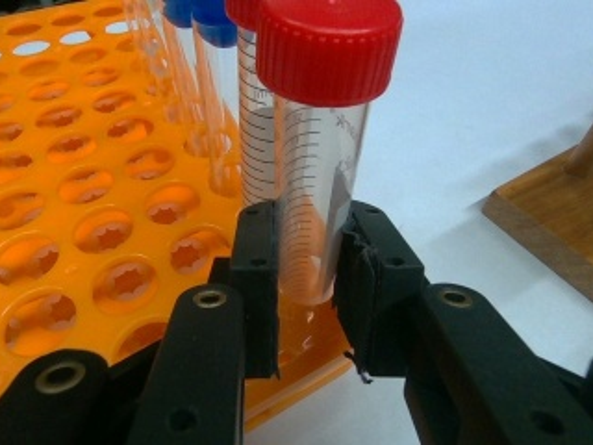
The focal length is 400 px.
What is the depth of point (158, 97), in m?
0.169
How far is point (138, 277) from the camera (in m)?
0.118
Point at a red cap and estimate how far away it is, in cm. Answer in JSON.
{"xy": [327, 39], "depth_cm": 5.0}
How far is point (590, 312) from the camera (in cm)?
15.9
